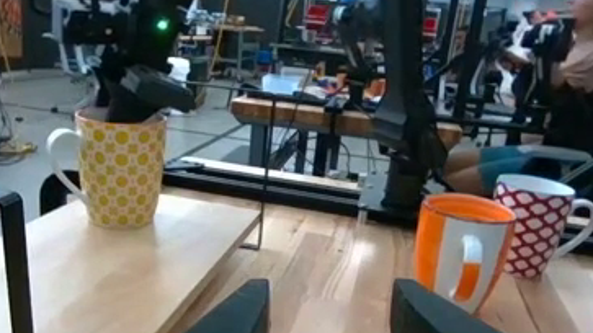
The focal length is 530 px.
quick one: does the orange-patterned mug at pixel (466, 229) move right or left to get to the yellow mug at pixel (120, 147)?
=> left
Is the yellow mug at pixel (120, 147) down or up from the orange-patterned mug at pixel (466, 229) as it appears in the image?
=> up
